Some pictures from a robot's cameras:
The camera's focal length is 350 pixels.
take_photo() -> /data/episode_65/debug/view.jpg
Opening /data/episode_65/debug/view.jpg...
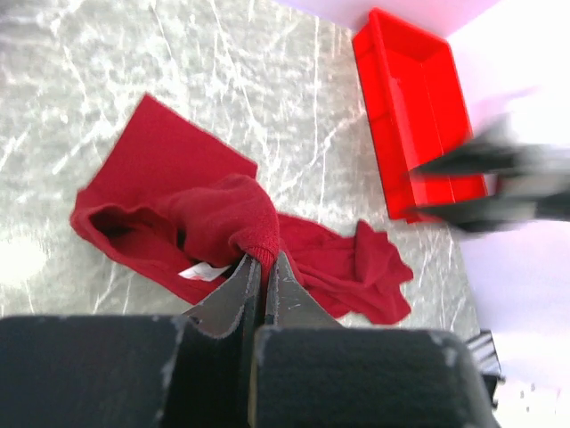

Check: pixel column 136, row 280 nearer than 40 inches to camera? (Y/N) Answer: Y.
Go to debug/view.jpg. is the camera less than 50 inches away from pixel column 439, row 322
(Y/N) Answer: Y.
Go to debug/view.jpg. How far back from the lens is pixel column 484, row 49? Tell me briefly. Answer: Somewhere near 30.9 inches.
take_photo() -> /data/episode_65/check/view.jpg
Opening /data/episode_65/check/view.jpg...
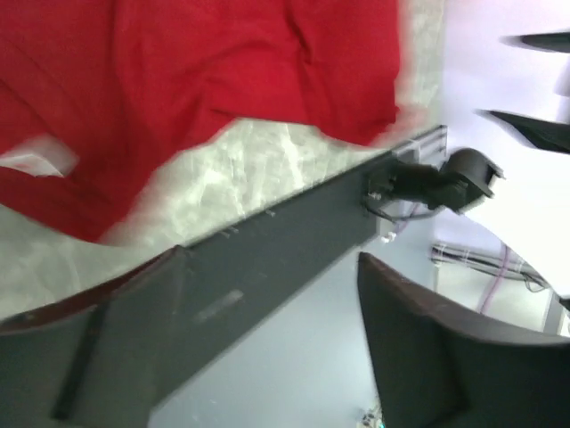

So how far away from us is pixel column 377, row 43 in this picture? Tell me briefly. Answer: Around 14.6 inches.
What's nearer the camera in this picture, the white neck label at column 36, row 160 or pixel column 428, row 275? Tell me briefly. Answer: Going with the white neck label at column 36, row 160.
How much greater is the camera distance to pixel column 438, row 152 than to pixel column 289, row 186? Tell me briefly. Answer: Approximately 14.8 inches.
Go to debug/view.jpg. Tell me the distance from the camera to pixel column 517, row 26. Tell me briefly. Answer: About 28.8 inches from the camera.
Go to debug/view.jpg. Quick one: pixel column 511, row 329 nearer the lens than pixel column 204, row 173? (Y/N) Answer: N.
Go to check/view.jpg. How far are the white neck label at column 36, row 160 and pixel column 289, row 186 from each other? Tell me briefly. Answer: Around 9.4 inches.
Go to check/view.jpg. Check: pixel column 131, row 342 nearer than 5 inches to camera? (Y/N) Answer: Y.
